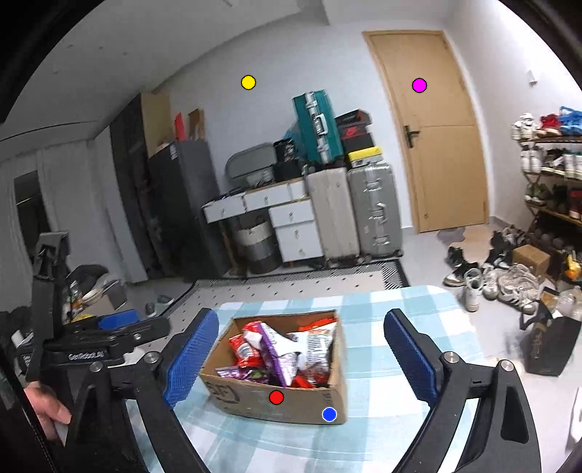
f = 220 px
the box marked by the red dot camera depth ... 26 centimetres.
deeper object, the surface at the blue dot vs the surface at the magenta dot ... The surface at the magenta dot.
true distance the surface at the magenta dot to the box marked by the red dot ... 272 centimetres.
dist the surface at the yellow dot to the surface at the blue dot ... 287 centimetres.
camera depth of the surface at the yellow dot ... 199 centimetres.
